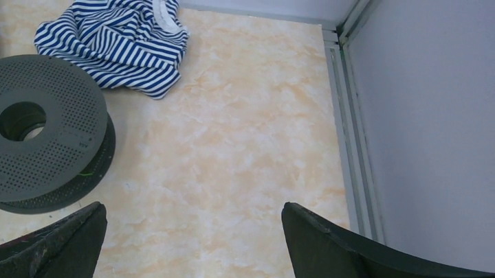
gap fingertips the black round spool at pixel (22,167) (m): 0.269
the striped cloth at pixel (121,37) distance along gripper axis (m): 0.341
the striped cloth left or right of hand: left
